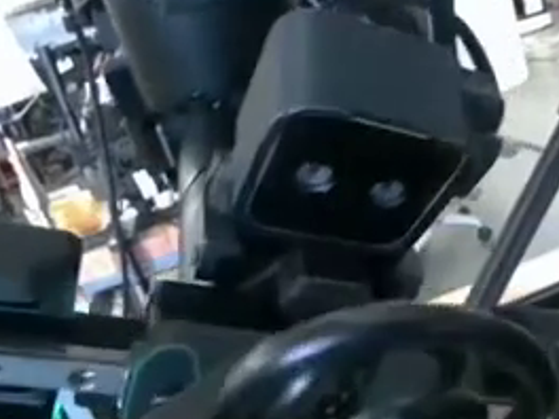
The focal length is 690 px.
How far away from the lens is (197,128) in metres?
0.221

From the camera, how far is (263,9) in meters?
0.210

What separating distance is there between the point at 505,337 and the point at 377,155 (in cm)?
7.0

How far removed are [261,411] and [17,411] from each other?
0.118 m

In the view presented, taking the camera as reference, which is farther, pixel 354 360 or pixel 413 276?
pixel 413 276

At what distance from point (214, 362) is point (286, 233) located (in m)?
0.038

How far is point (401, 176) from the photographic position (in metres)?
0.152

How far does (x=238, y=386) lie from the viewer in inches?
3.27

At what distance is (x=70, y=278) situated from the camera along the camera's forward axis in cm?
16.1

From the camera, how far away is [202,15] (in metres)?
0.205

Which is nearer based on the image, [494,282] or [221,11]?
[221,11]

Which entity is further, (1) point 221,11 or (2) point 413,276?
(1) point 221,11

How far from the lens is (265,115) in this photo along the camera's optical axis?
0.146 meters

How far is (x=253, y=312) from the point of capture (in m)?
0.171

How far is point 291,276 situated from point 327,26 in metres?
0.060

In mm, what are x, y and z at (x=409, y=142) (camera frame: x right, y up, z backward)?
(28, 14, -145)

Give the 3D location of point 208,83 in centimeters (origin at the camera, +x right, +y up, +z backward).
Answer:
(-2.0, 3.7, -21.3)

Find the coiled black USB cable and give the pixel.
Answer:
[392,377]
